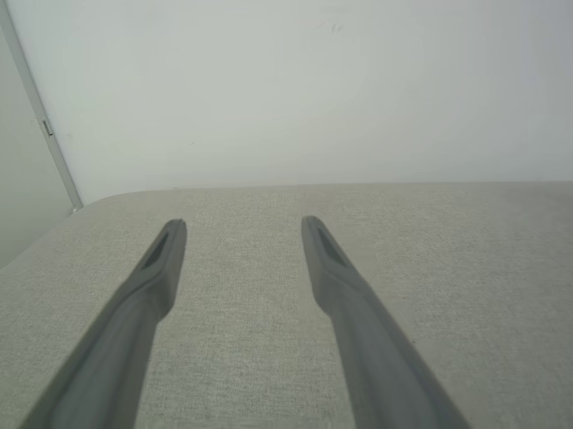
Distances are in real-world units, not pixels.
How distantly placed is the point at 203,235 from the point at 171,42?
443 millimetres

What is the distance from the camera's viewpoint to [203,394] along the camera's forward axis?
0.663 ft

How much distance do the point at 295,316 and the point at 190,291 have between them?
0.346 ft

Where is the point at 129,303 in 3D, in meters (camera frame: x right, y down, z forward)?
(-0.039, 0.022, 0.070)

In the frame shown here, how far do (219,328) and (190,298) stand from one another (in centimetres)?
4.5

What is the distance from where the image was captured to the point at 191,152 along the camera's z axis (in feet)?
2.216

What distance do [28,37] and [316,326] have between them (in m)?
0.798

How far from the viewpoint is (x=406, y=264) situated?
30.8 centimetres

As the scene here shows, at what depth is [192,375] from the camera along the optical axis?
0.213 m

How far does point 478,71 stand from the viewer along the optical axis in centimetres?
58.2

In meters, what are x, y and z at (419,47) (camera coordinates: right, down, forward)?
(0.253, -0.319, 0.562)

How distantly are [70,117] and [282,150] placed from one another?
508mm

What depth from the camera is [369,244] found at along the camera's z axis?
33.7 centimetres

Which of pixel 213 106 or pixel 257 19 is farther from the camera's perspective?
pixel 213 106

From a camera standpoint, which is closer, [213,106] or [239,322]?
[239,322]

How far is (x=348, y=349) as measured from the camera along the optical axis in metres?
0.069

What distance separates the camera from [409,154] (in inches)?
26.27

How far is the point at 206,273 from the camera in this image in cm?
30.1

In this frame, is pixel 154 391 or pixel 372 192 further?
pixel 372 192

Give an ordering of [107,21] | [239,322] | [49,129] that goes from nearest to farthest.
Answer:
[239,322], [107,21], [49,129]

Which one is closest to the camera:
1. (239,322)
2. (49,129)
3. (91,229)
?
(239,322)

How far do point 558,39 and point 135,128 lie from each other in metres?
0.878

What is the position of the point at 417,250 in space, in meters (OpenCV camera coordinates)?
(0.139, 0.039, 0.326)
